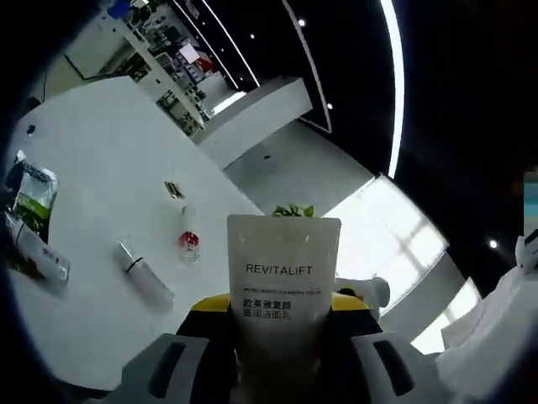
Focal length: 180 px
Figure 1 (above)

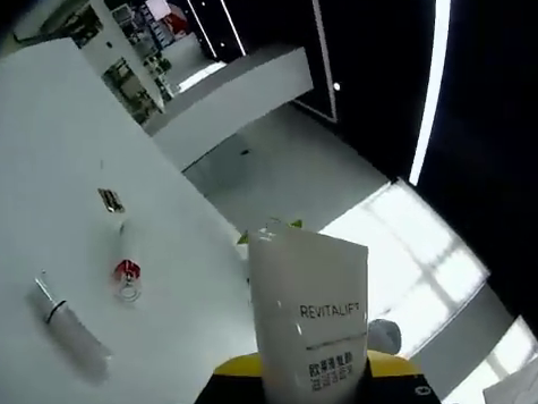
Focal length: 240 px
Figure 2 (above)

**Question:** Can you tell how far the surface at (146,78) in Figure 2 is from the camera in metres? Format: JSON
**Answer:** {"answer_m": 2.21}

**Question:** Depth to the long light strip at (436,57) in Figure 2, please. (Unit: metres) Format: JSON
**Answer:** {"answer_m": 1.16}

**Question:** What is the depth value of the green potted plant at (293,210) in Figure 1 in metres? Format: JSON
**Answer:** {"answer_m": 1.29}

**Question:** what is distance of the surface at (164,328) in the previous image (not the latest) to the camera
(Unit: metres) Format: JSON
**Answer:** {"answer_m": 0.17}

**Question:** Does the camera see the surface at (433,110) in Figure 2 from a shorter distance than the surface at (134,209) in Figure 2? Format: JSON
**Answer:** {"answer": false}

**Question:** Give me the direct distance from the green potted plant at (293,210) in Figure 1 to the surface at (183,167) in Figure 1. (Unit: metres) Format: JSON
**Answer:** {"answer_m": 0.85}

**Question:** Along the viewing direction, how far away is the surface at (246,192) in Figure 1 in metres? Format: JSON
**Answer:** {"answer_m": 3.39}

